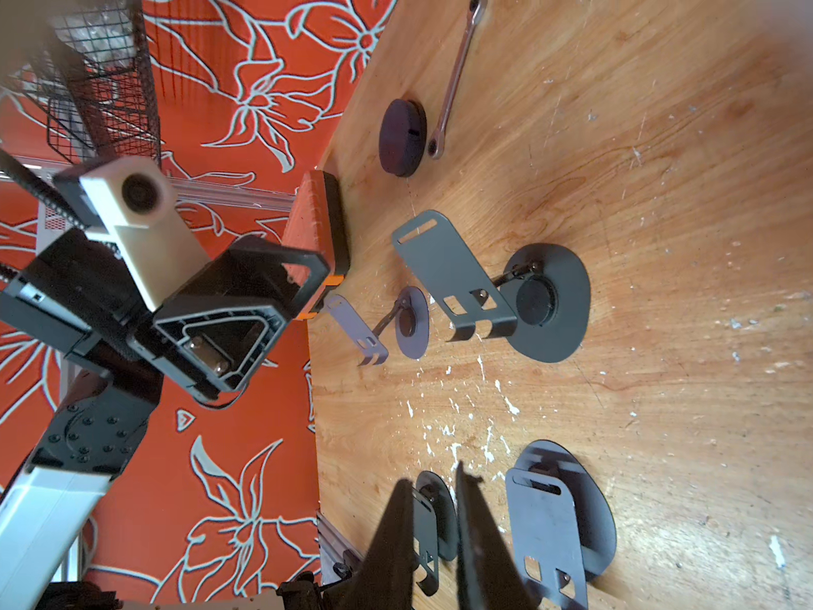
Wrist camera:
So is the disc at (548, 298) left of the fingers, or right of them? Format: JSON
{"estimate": "right"}
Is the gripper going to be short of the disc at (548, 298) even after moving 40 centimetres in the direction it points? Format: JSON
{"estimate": false}
